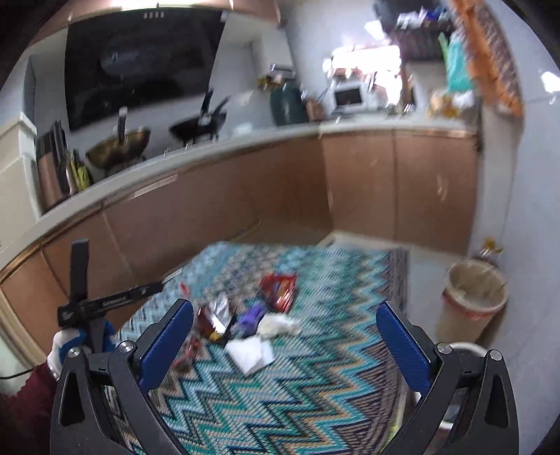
(1) Please report the distance between the lens and point [236, 117]. (Unit: inches) Answer in JSON.
Solution: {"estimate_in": 53.8}
(2) How far apart are point [290, 197] and point [341, 162] in real space, point to point? (Unit: inches) Answer in JSON.
Solution: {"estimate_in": 15.8}
(3) How far is point [376, 331] from where the picture was taken? (Unit: inches) Answer in JSON.
Solution: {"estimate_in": 12.1}
(4) need distance point [236, 117] to point [279, 105]
(Unit: inches) Answer in JSON.
Solution: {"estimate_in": 13.2}
(5) Ranking point [377, 339] and point [279, 105] by distance from the camera, which comes out farther? Answer in JSON.
Solution: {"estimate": "point [279, 105]"}
(6) how far is point [377, 339] from point [396, 116] in real life
(Unit: inches) Answer in JSON.
Solution: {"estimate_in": 59.8}
